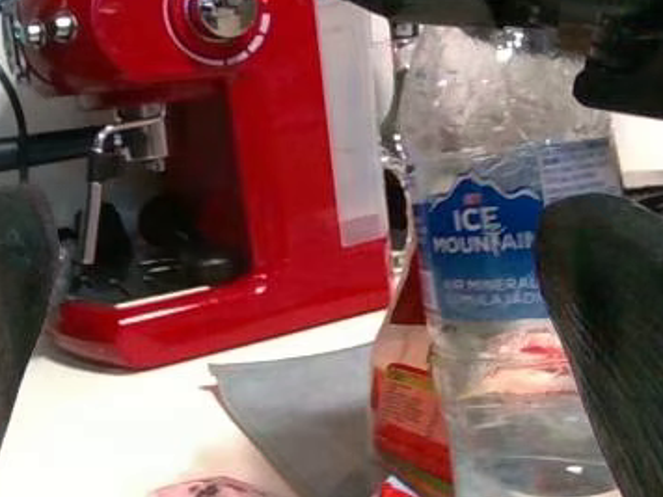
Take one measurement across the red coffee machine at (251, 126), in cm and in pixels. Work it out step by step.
Real size: about 20.3 cm
Endpoints: (86, 153), (371, 107)
Apparent size = sqrt((371 - 86)^2 + (153 - 107)^2) = 289 px
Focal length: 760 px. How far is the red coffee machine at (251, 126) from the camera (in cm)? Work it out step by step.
Depth = focal length * real size / apparent size = 760 * 20.3 / 289 = 53.4 cm
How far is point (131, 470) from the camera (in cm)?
35.4
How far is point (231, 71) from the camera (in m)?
0.50
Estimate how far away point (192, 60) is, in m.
0.49
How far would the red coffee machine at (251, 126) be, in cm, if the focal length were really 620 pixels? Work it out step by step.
Depth = focal length * real size / apparent size = 620 * 20.3 / 289 = 43.6 cm
